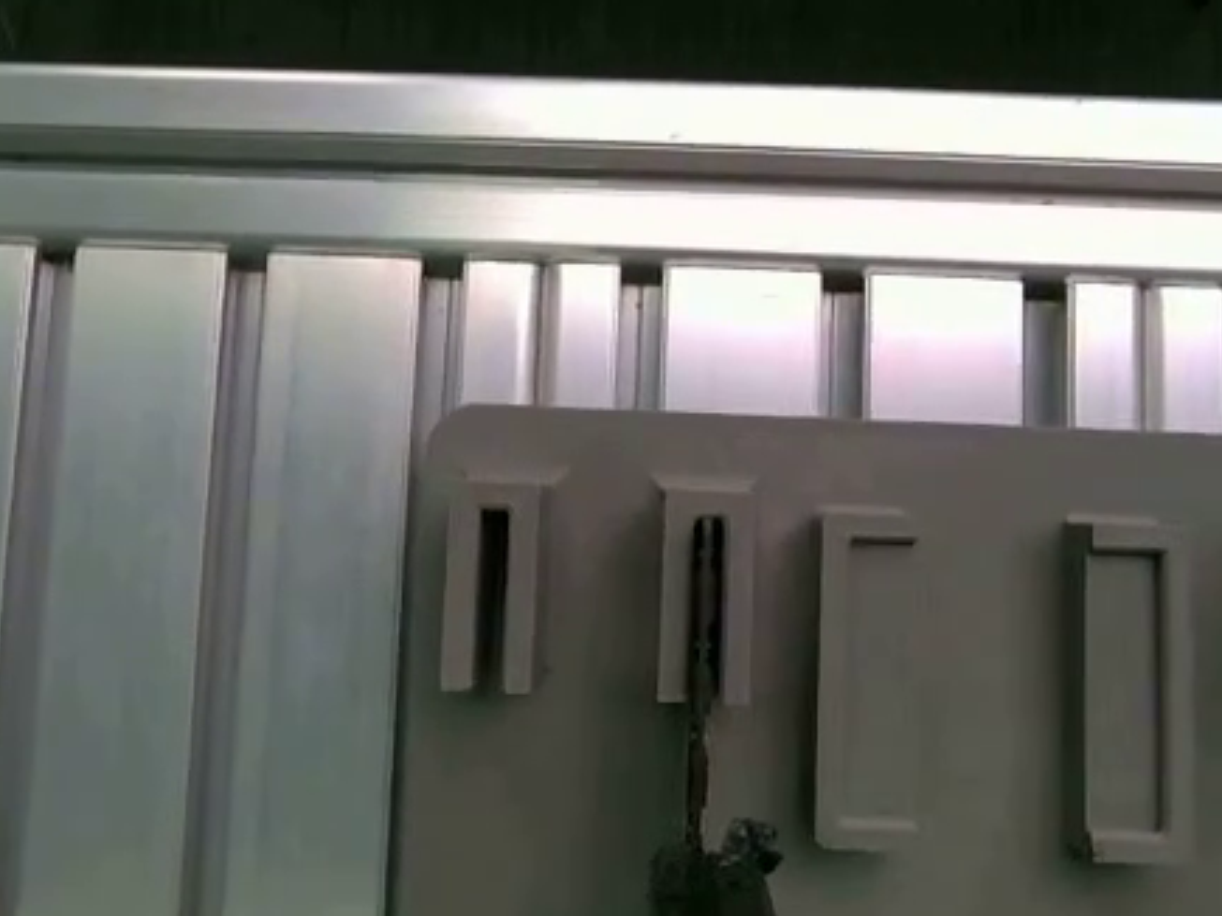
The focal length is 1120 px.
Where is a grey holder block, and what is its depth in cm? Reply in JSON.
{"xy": [1133, 746], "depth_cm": 19.4}
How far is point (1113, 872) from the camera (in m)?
0.202
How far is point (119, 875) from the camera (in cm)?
20.8
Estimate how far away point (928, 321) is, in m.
0.216
